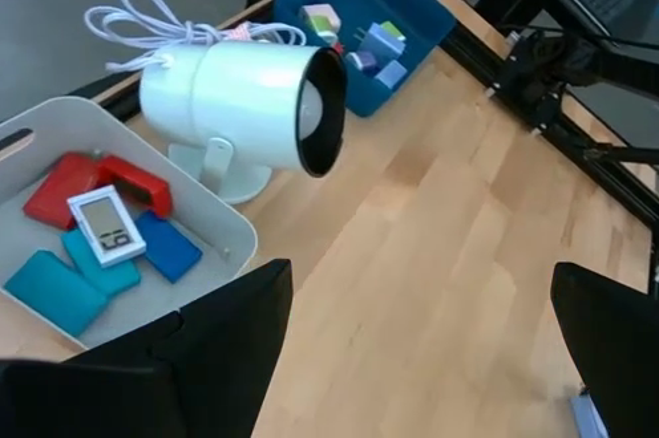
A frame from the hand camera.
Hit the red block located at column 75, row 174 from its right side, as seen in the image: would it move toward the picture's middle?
No.

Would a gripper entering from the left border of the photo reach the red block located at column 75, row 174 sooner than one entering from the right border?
Yes.

